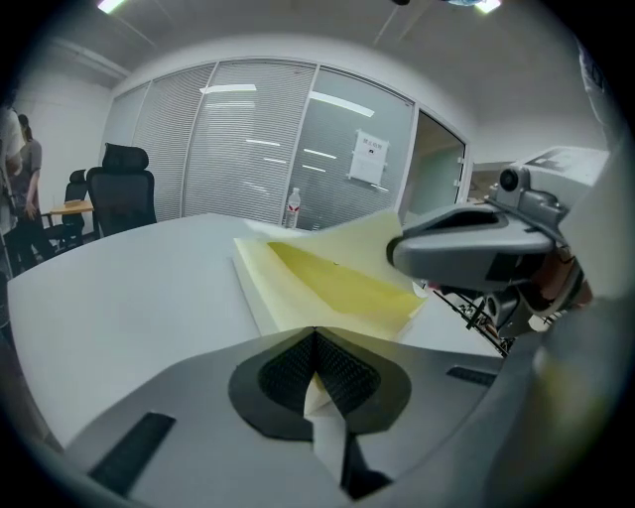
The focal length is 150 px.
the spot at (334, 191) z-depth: 131.2 centimeters
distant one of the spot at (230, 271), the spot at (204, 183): the spot at (204, 183)
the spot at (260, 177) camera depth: 121.0 centimeters
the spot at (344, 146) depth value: 116.9 centimeters
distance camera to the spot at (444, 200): 151.9 centimeters
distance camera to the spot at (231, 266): 30.4 centimeters
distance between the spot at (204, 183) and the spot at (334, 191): 125.6 centimeters
